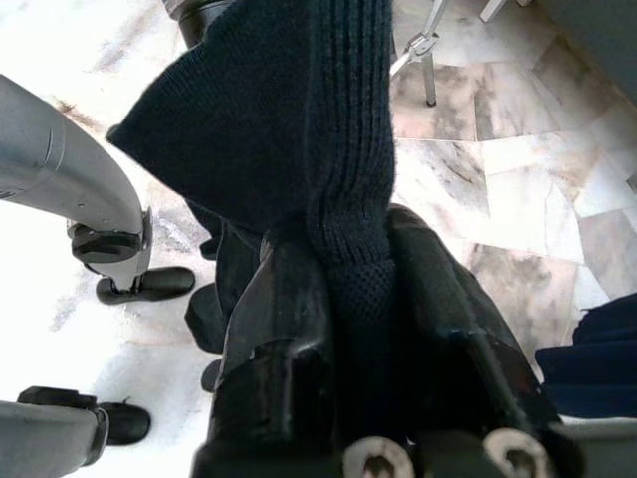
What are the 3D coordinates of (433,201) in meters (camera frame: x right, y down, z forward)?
(0.297, -0.081, 1.040)

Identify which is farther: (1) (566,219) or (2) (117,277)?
(1) (566,219)

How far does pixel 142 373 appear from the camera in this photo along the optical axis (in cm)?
74.4

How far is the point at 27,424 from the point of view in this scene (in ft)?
1.047

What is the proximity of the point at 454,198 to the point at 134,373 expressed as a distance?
0.841 m

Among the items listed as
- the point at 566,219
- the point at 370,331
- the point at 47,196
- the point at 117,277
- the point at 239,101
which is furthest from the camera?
the point at 566,219

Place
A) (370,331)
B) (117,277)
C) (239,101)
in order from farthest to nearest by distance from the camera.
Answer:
(117,277) → (239,101) → (370,331)

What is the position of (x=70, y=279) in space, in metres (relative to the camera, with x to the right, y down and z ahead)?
(-0.483, 0.090, 0.781)

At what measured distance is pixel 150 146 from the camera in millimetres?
100

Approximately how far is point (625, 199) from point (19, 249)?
156.1 centimetres

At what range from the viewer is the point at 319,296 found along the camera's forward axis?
0.200 feet

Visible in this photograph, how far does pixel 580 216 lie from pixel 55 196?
124.4 centimetres

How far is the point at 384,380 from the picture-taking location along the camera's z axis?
6.6cm

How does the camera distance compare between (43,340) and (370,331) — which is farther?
(43,340)

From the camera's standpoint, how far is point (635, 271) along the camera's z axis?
110.2 cm

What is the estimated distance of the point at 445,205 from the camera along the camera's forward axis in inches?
41.02

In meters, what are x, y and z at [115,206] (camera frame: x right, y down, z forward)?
(-0.217, -0.028, 0.431)

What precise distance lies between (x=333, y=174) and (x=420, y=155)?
3.520ft

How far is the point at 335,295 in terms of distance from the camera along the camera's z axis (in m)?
0.066

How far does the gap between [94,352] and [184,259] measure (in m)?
0.235

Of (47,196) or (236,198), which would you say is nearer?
(236,198)

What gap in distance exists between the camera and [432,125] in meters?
1.132

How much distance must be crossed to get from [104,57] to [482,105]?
105.3 centimetres
